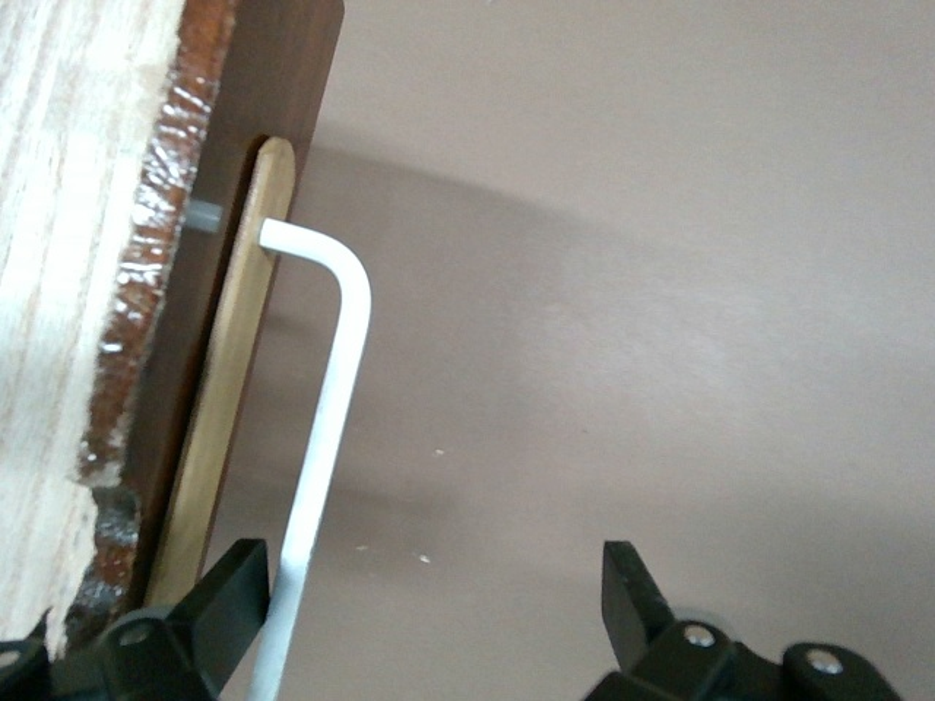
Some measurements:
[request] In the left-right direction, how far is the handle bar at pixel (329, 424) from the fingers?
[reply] Left by 24 mm.
